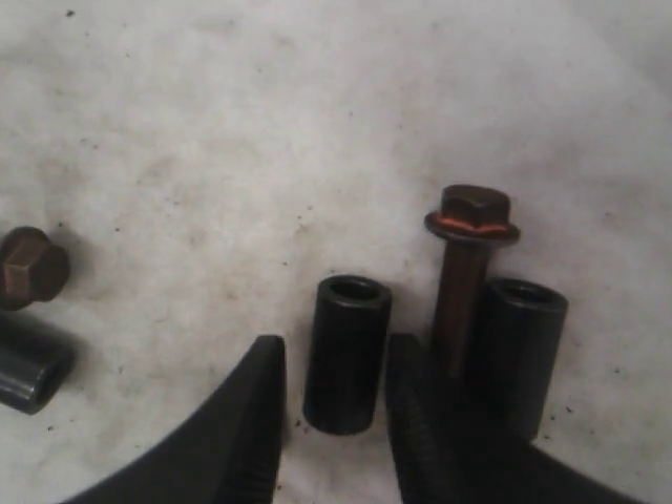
If you measured the black sleeve with a tape, what would you get along its longest side in m? Answer in JSON.
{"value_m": 0.037}
What would you say the width of the black sleeve is in m? Answer in JSON.
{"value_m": 0.017}
How far back from the lens is the rusty bolt in m? Answer in JSON.
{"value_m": 0.114}
